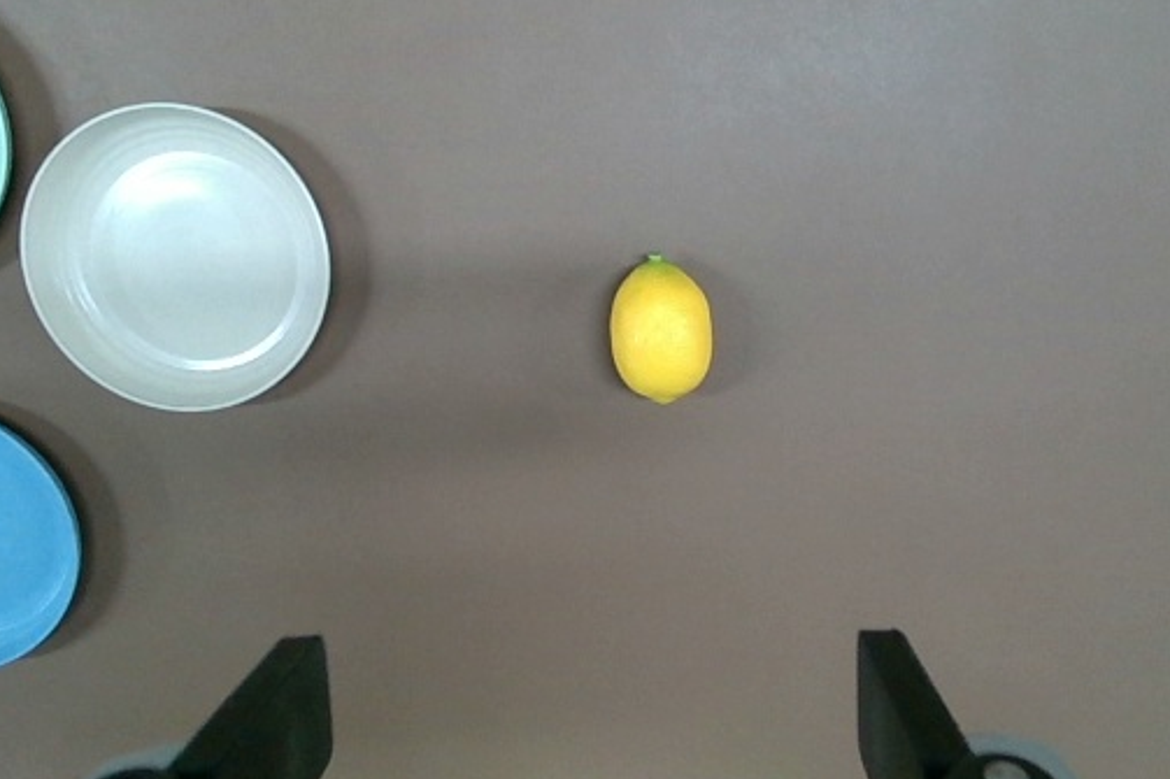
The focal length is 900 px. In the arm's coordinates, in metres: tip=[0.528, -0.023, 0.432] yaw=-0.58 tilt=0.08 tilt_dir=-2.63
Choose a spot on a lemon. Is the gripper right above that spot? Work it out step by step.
Lemon: at (661, 312)
Where the gripper would land: (652, 300)
Gap right in the picture: about 0.006 m
Gap up in the picture: about -0.007 m
Picture right, in the arm's axes = (cos(yaw), sin(yaw)) = (cos(-0.58), sin(-0.58)) = (0.836, -0.548)
Picture up, in the arm's axes = (-sin(yaw), cos(yaw)) = (0.548, 0.836)
Move = gap right * picture right + gap up * picture up = 0.006 * (0.836, -0.548) + (-0.007) * (0.548, 0.836) = (0.001, -0.009) m
New position = tip + move = (0.528, -0.023) + (0.001, -0.009) = (0.529, -0.032) m
Distance to move = sqrt(0.001^2 + (-0.009)^2) = 0.009 m
Lined up (within 0.02 m)? 0.009 < 0.02, so yes
